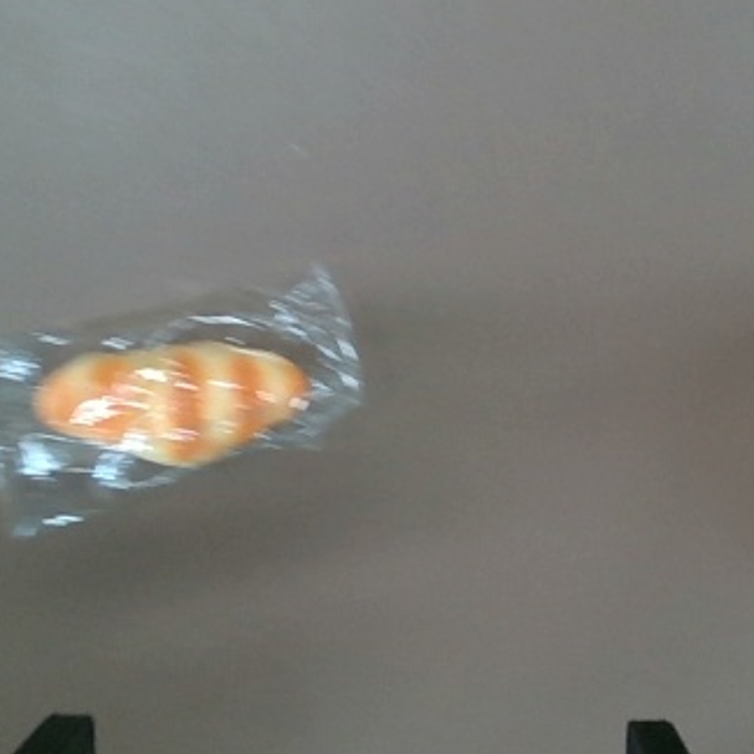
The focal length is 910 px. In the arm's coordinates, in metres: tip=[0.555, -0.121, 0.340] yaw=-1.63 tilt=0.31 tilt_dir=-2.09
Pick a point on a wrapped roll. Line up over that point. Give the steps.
Wrapped roll: at (147, 406)
Spot straight below the gripper: (216, 314)
Error right in the picture ≈ -0.040 m
Error up in the picture ≈ -0.040 m
Picture right, in the arm's axes = (cos(yaw), sin(yaw)) = (cos(-1.63), sin(-1.63)) = (-0.059, -0.998)
Picture up, in the arm's axes = (-sin(yaw), cos(yaw)) = (0.998, -0.059)
Move = error right × picture right + error up × picture up = -0.040 × (-0.059, -0.998) + (-0.040) × (0.998, -0.059) = (-0.038, 0.042) m
Goal = tip + move = (0.555, -0.121) + (-0.038, 0.042) = (0.517, -0.079) m
Length of the move = √((-0.038)² + 0.042²) = 0.057 m
Lined up before the move (within 0.02 m)? 0.057 ≥ 0.02, so no
